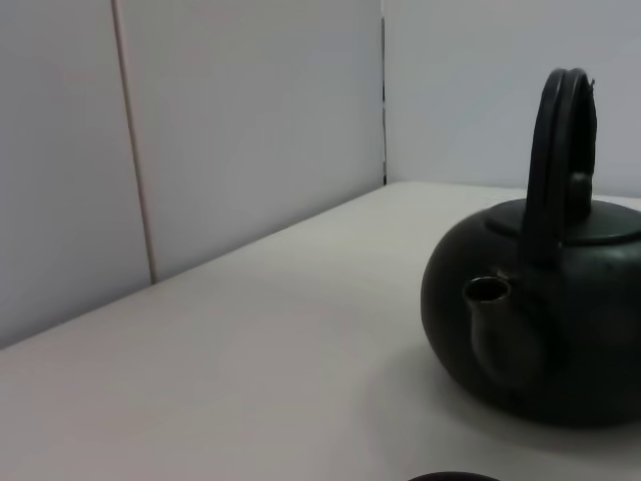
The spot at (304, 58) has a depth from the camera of 623 mm.
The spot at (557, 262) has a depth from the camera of 251 mm.
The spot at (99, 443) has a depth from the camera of 288 mm.
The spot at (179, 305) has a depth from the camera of 446 mm.
